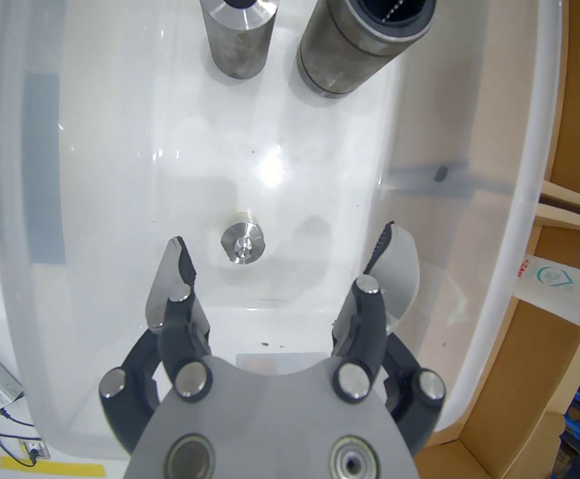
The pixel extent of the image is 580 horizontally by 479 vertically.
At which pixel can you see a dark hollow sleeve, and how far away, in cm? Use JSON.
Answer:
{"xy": [357, 45], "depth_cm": 9.5}

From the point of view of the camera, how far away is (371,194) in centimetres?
17.7

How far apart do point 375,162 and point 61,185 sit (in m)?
0.228

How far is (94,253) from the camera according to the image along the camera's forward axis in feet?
0.500

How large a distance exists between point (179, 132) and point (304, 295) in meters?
0.158

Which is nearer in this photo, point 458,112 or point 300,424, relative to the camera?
point 300,424

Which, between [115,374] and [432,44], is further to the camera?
[432,44]

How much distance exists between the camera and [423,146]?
13.6 cm

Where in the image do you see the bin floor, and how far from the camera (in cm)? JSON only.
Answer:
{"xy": [193, 188], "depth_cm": 15.7}

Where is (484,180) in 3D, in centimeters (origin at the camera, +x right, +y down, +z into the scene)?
(9.8, -2.5, 9.7)

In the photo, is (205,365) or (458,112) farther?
(458,112)

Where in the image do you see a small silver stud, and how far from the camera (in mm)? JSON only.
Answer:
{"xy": [243, 243], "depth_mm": 118}

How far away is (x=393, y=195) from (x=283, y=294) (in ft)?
0.389

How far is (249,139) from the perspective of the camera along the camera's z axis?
0.156m

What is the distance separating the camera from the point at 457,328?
10.6 centimetres

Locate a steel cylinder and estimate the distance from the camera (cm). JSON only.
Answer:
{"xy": [237, 36], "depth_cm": 10.3}

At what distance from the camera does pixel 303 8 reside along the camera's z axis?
14.2 cm

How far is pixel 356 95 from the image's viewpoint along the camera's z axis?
16.0cm

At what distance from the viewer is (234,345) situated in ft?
0.619

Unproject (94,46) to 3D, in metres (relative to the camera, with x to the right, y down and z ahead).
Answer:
(-0.119, -0.118, 0.125)

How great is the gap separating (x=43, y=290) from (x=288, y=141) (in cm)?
21.3
